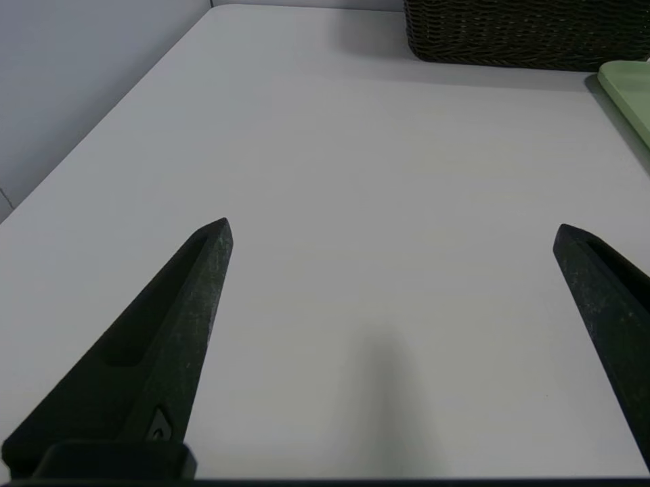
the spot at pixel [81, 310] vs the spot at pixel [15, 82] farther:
the spot at pixel [15, 82]
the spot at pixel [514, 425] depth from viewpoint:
6.8in
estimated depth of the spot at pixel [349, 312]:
8.5in
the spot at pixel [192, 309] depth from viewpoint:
3.7in
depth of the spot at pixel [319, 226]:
10.4in
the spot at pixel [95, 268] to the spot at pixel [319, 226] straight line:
4.9in
